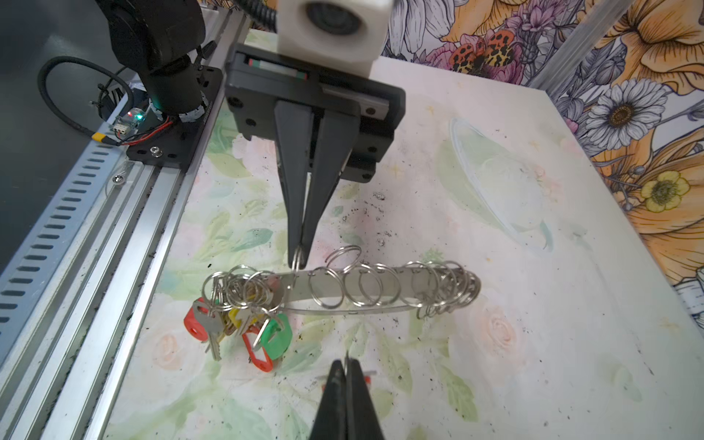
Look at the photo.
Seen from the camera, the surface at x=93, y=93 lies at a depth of 13.6in.
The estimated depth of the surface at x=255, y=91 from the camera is 4.9in.
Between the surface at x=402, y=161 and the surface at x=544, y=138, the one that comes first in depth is the surface at x=402, y=161.
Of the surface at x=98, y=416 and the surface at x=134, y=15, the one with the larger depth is the surface at x=134, y=15.
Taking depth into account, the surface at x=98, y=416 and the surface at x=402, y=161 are 17.0in apart.
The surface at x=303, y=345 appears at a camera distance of 9.7in.
